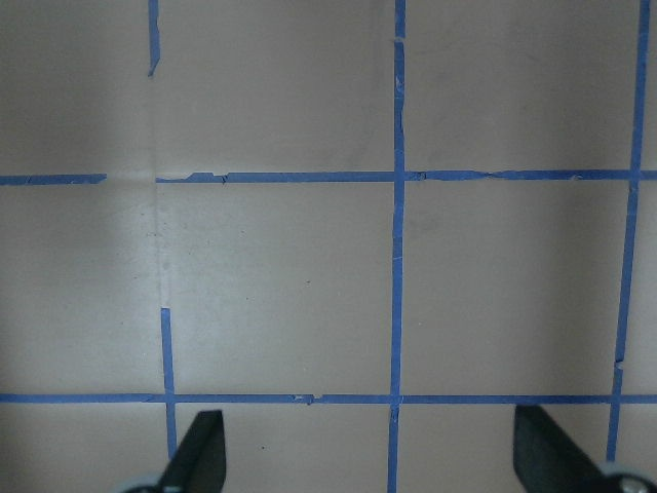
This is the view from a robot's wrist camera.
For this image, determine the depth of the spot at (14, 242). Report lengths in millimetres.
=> It's about 506mm away.
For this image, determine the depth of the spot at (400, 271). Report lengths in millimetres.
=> It's about 502mm away.
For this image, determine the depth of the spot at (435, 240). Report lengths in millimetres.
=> It's about 497mm away.
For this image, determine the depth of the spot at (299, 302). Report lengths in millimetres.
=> It's about 509mm away.
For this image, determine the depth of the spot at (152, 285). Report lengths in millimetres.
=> It's about 509mm away.
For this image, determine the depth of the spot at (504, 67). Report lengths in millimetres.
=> It's about 471mm away.
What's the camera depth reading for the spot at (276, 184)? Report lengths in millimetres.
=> 492mm or so.
